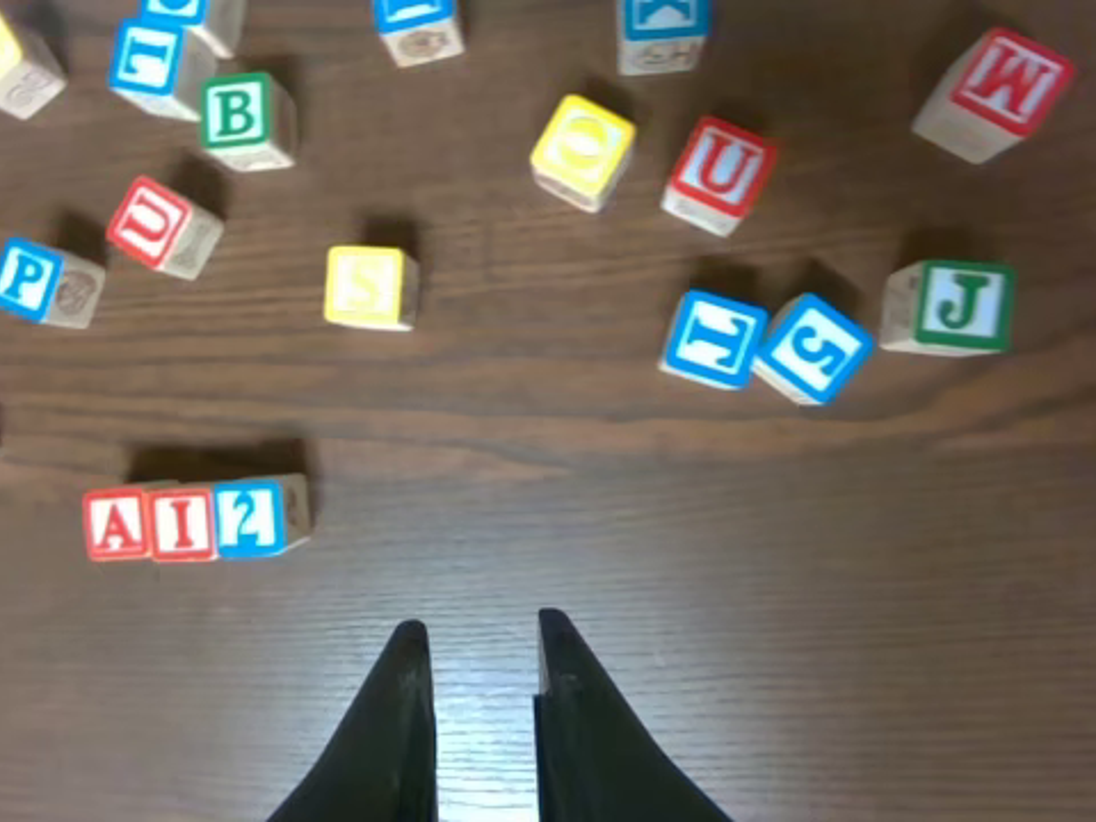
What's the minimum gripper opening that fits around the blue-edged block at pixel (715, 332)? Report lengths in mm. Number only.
31
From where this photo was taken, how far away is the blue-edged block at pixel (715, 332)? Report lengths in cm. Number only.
27.1
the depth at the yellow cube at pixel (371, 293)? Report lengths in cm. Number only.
29.4
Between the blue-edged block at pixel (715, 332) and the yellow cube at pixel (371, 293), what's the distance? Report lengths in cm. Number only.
13.2
